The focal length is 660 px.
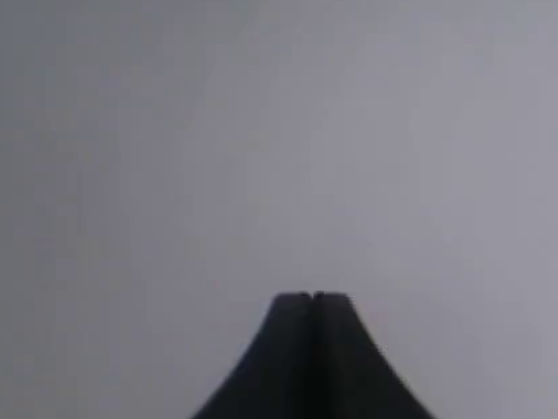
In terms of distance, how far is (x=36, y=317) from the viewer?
0.352 m

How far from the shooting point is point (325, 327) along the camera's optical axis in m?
0.102

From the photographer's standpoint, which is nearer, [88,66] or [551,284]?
[551,284]

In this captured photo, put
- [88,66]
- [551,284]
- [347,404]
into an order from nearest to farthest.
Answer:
[347,404] → [551,284] → [88,66]

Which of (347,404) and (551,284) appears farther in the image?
(551,284)

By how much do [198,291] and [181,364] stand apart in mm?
37

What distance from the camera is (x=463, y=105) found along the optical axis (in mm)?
327

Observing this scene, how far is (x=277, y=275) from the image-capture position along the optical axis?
335mm

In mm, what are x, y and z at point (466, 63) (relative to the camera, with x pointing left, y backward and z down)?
(-96, -329, -75)

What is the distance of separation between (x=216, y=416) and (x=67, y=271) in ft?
0.951

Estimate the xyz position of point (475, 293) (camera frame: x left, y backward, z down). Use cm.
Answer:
(-9.6, -32.2, 4.1)

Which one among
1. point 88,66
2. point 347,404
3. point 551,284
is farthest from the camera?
point 88,66

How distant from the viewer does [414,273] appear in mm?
326

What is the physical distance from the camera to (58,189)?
351 mm

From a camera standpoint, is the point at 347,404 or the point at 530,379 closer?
the point at 347,404

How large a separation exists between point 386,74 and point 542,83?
0.079 metres

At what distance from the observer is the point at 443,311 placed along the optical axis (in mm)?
324

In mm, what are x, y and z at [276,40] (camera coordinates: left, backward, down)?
(1, -340, -88)

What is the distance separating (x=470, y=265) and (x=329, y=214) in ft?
0.241

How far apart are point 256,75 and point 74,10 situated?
0.105 m

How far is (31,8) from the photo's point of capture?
0.358 m

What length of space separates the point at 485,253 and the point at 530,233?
0.024 metres

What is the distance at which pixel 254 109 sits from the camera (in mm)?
340
